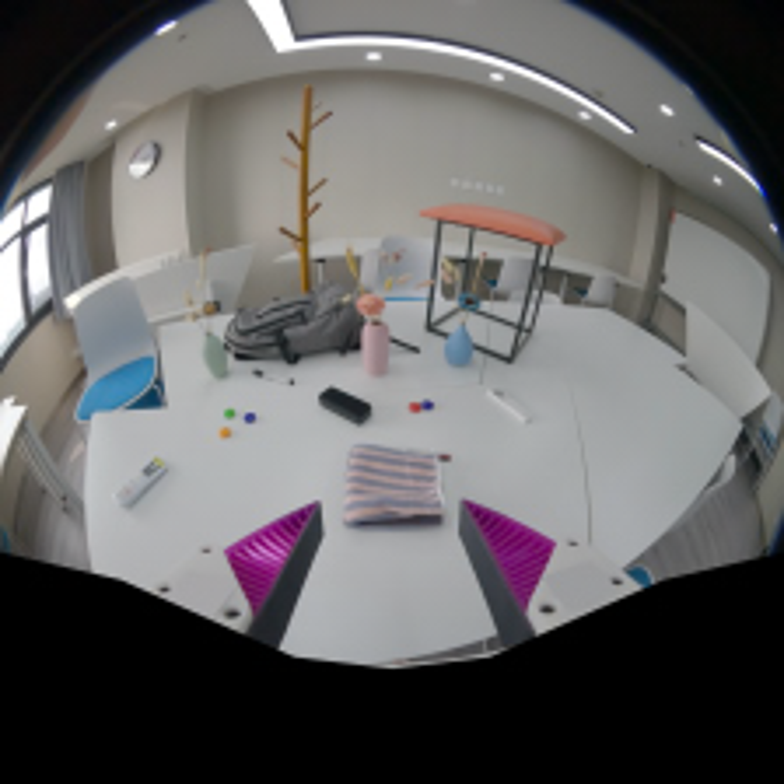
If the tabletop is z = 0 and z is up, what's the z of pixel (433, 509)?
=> Its height is 0.046 m.
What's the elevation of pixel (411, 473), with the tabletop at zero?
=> It's 0.030 m up.
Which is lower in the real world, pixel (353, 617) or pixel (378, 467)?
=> Pixel (353, 617) is lower.
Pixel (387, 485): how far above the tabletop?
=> It's 0.029 m up.
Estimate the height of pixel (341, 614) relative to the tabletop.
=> Its height is 0.000 m.
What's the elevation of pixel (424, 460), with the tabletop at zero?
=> It's 0.030 m up.
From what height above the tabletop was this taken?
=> The camera is at 0.491 m.
